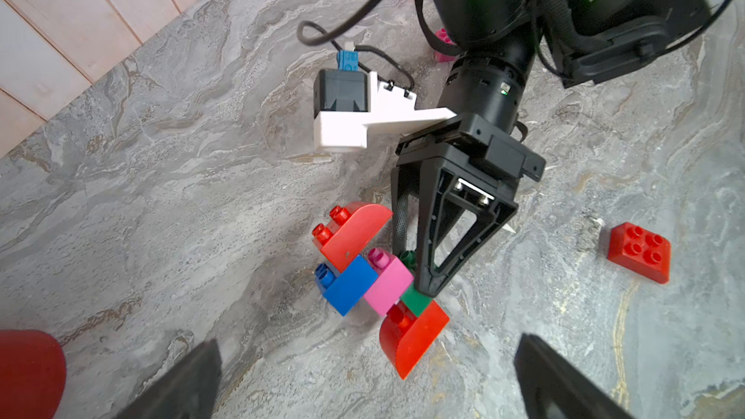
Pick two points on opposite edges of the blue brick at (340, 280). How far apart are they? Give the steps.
Actual span ≈ 2.9 cm
Edges: (325, 297), (363, 258)
Span in the image = √((363 − 325)² + (297 − 258)²) = 54 px
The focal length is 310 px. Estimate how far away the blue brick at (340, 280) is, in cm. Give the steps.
Distance = focal length × actual span / span in the image = 310 × 2.9 / 54 = 16.6 cm
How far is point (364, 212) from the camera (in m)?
0.185
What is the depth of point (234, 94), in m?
0.362
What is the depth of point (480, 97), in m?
0.208
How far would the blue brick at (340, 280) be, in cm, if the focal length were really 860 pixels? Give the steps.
Distance = focal length × actual span / span in the image = 860 × 2.9 / 54 = 46.2 cm
